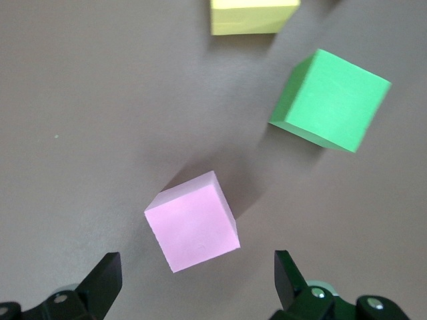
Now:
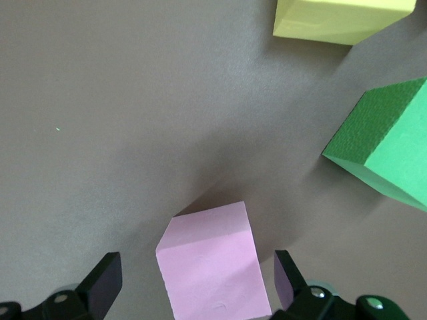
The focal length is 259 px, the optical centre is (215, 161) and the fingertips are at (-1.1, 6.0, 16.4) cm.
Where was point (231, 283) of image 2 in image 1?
[205, 227]
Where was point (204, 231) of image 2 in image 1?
[180, 193]
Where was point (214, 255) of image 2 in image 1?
[189, 208]
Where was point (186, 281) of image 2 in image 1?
[171, 231]
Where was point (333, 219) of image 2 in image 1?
[287, 173]
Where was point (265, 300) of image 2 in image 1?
[233, 237]
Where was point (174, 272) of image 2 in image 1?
[161, 226]
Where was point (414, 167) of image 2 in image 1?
[323, 116]
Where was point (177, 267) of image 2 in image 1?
[163, 221]
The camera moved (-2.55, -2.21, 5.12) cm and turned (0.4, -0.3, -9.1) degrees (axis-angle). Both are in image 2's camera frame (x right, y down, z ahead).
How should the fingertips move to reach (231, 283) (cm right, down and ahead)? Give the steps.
Match in image 1: (205, 227)
Lens distortion: small
Corrected for the turn = (205, 227) rotated by (-0.4, 0.3, 9.1) degrees = (196, 227)
Disparity in y = 227 - 283 = -56 px
Pixels from centre = 227 - 161 = 66 px
Depth = (focal length * move down - pixels from centre * move ahead) / disparity = (259 * (-2.21) - 66 * 5.12) / (-56) = (-572.39 - 337.92) / (-56) = -910.31 / (-56) = 16.3 cm
Right of the camera = (x - centre x) * depth / focal length = (231 - 215) * 16.3 / 259 = 1.0 cm
Down from the camera = (y - centre y) * depth / focal length = (283 - 161) * 16.3 / 259 = 7.7 cm
Offset = (right, down, depth) - fingertips = (1.0, 7.7, 16.3) - (-1.1, 6.0, 16.4) = (2.1, 1.7, -0.1) cm
Between the fingers? maybe
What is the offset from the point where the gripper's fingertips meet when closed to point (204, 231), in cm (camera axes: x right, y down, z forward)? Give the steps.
Match in image 1: (180, 193)
Lens distortion: small
Corrected for the turn = (180, 193) rotated by (-0.4, 0.3, 9.1) degrees = (177, 189)
Disparity in y = 189 - 231 = -42 px
Pixels from centre = 189 - 161 = 28 px
Depth = (focal length * move down - pixels from centre * move ahead) / disparity = (259 * (-2.21) - 28 * 5.12) / (-42) = (-572.39 - 143.36) / (-42) = -715.75 / (-42) = 17.0 cm
Right of the camera = (x - centre x) * depth / focal length = (204 - 215) * 17.0 / 259 = -0.7 cm
Down from the camera = (y - centre y) * depth / focal length = (231 - 161) * 17.0 / 259 = 4.6 cm
Offset = (right, down, depth) - fingertips = (-0.7, 4.6, 17.0) - (-1.1, 6.0, 16.4) = (0.4, -1.4, 0.6) cm
Between the fingers? maybe
